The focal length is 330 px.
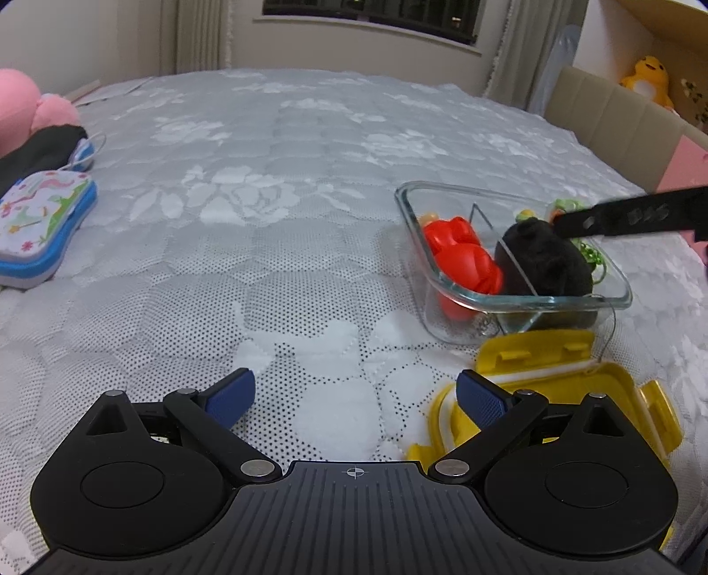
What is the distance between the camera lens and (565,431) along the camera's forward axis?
0.215ft

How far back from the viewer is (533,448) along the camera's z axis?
62 millimetres

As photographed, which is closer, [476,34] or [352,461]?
[352,461]

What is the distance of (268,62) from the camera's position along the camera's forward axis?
1581 mm

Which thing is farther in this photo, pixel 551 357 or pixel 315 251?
pixel 315 251

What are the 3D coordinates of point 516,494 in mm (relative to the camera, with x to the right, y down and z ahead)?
(31, 38, 49)

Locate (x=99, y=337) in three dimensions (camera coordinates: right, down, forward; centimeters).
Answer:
(-16.7, 3.0, 16.9)

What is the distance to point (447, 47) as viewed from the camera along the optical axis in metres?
1.627

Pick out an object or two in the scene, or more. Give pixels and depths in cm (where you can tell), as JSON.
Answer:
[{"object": "black bar", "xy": [628, 217], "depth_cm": 12.7}, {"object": "pink plush", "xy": [26, 105]}, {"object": "black plush", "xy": [544, 256], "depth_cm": 20.3}, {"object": "blue-rimmed patterned case", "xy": [40, 220]}, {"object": "yellow lid", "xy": [552, 380], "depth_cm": 19.4}, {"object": "clear glass container", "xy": [620, 301]}]

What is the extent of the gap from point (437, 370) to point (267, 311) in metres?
0.112

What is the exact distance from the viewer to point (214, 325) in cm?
19.2

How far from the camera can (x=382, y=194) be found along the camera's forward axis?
13.40 inches

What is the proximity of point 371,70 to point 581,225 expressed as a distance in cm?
203.5

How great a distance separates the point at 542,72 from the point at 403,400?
2400 millimetres

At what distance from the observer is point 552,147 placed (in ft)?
2.378

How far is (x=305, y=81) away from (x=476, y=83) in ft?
5.243

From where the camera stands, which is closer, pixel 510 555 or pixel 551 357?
pixel 510 555

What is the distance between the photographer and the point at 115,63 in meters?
0.851
